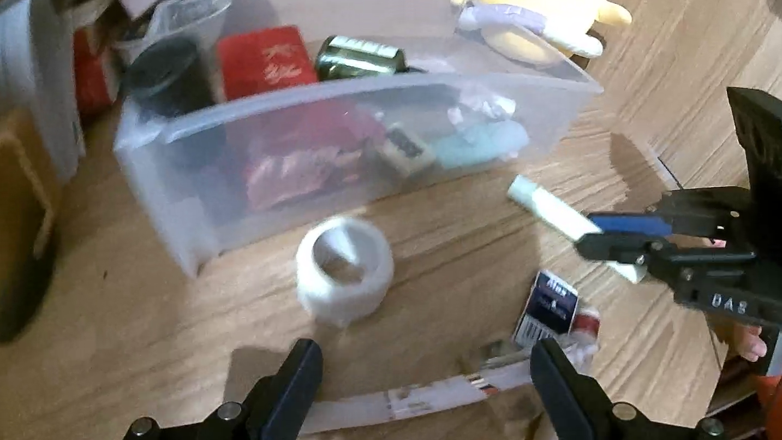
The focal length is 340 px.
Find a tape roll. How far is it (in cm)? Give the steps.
Location: (350, 239)
Edges: (342, 216), (347, 324)
Apparent size = √((347 - 342)² + (324 - 216)²) = 108 px
True size ≈ 4.3 cm
Depth = focal length × true size / apparent size = 340 × 4.3 / 108 = 13.5 cm
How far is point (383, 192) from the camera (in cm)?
17.1
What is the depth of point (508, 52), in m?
0.233
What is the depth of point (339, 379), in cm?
12.1
